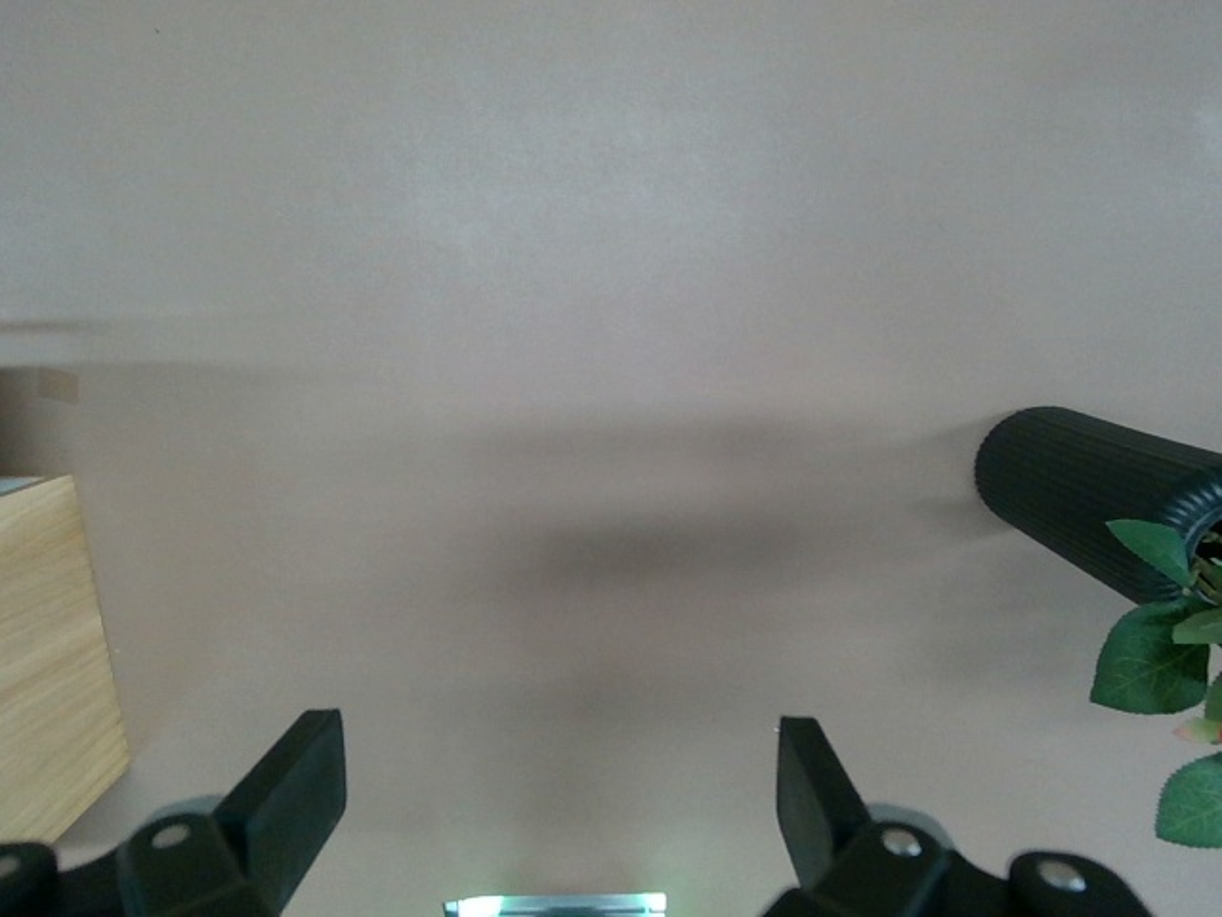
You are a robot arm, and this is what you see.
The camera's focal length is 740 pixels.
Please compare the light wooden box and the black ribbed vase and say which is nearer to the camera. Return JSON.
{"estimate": "black ribbed vase"}
